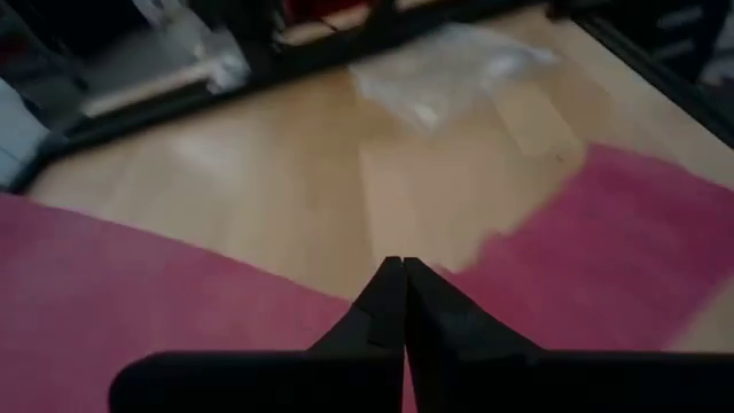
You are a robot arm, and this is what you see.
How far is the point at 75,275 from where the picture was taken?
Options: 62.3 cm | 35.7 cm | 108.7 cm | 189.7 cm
35.7 cm
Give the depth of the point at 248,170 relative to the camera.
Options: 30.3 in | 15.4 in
15.4 in
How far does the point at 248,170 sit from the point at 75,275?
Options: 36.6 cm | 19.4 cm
19.4 cm
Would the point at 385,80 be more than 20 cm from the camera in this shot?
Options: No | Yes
Yes
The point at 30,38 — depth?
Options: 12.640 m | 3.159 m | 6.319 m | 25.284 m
3.159 m
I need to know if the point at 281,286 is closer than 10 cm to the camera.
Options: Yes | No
No
